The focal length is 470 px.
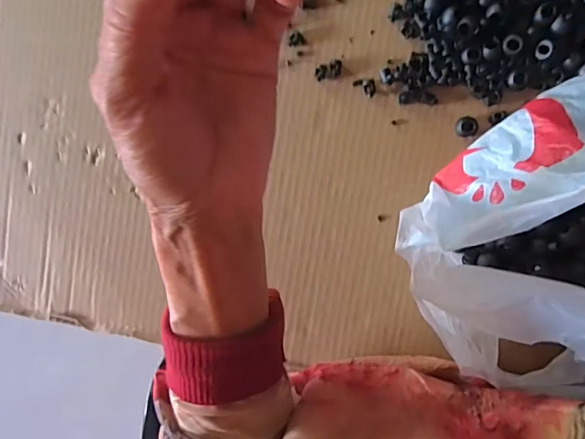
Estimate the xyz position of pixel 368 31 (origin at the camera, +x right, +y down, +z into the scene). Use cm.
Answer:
(5.7, -13.9, 34.8)

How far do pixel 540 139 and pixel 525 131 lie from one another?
1.2 cm

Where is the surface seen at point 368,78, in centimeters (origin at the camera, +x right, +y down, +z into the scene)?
(5.6, -10.5, 34.9)

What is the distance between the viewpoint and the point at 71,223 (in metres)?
0.386

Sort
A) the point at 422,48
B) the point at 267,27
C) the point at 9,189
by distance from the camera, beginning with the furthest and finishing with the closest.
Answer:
the point at 9,189 > the point at 422,48 > the point at 267,27

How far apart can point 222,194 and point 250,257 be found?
0.137 feet

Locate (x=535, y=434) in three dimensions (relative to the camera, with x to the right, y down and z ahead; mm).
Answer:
(144, 127, 279)

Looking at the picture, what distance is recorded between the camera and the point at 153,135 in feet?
0.559

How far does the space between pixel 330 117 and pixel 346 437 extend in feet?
0.729

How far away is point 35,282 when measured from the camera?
1.293 feet

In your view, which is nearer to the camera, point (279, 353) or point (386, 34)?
point (279, 353)

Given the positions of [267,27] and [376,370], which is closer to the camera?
[267,27]

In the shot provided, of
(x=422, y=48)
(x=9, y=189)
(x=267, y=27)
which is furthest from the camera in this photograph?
(x=9, y=189)

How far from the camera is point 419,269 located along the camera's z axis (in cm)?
28.1

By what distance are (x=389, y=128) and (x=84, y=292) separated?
0.279 m

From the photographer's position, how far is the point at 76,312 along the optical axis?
39.0 centimetres

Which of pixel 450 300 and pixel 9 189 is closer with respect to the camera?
pixel 450 300

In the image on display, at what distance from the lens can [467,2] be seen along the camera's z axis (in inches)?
12.92

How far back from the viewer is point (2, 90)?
382mm

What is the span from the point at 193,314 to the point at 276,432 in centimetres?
9.8

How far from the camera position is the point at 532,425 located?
0.284 m

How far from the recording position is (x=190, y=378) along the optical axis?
0.838 ft
